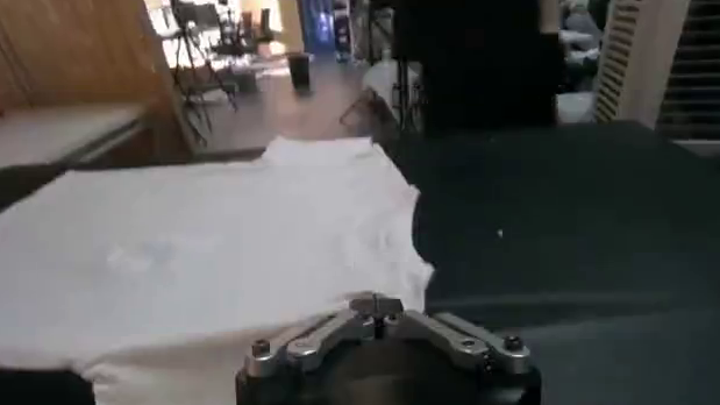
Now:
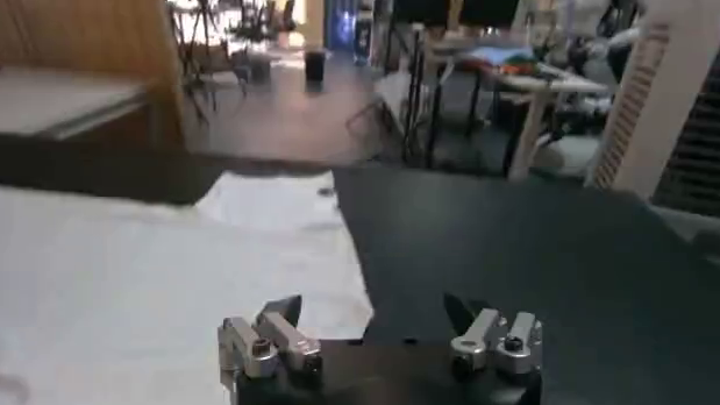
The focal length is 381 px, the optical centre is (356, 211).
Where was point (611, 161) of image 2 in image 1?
[608, 103]
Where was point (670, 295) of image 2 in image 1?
[685, 197]
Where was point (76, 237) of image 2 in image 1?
[117, 239]
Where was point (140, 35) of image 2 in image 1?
[131, 60]
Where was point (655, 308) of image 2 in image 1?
[672, 211]
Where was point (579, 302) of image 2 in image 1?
[599, 216]
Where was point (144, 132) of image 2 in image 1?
[151, 152]
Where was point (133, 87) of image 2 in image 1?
[134, 110]
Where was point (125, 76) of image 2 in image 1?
[123, 102]
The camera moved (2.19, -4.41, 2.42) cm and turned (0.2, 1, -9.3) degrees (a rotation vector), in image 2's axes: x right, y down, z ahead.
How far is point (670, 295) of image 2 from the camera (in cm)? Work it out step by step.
Match in image 1: (685, 197)
Lens distortion: small
With the camera's turn undone = (685, 197) rotated by (-0.2, -1, 9.3) degrees = (671, 251)
Parallax in y = 251 − 295 = -44 px
Pixels from centre = 251 − 211 = 40 px
Depth = (focal length × move down − pixels from centre × move ahead) / parallax = (381 × (-4.41) − 40 × 2.42) / (-44) = (-1680.21 − 96.8) / (-44) = -1777.01 / (-44) = 40.4 cm
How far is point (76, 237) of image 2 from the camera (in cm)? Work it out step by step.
Match in image 1: (117, 239)
Lens distortion: small
With the camera's turn undone = (117, 239) rotated by (-0.2, -1, 9.3) degrees = (106, 201)
Parallax in y = 201 − 237 = -36 px
Pixels from centre = 201 − 211 = -10 px
Depth = (focal length × move down − pixels from centre × move ahead) / parallax = (381 × (-4.41) − (-10) × 2.42) / (-36) = (-1680.21 − (-24.2)) / (-36) = -1656.01 / (-36) = 46.0 cm
